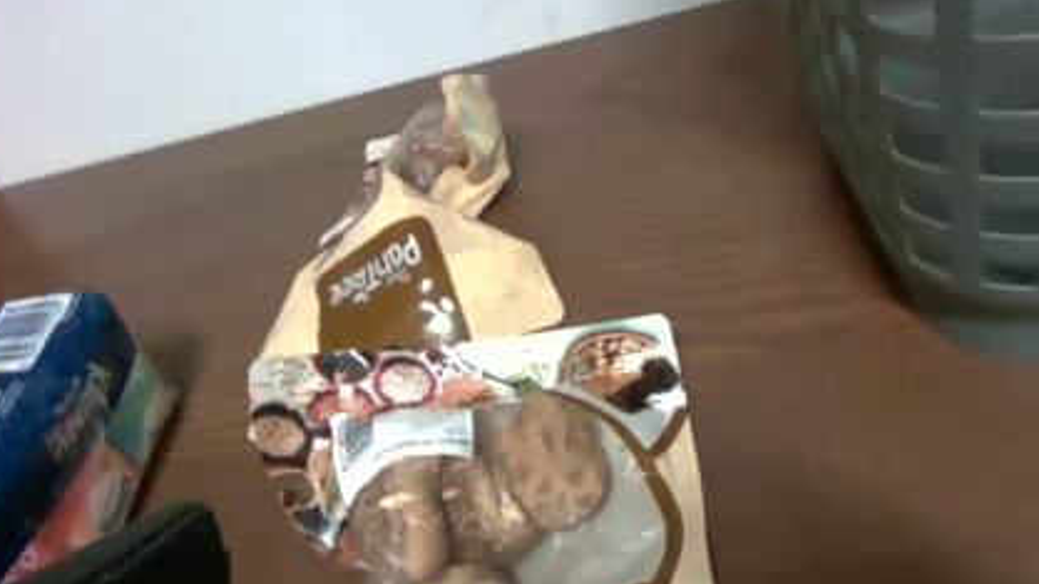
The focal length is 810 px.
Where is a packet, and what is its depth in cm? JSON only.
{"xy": [483, 463], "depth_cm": 25.8}
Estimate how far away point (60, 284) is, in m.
0.52
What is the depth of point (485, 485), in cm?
25.5
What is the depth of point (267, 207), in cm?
53.3
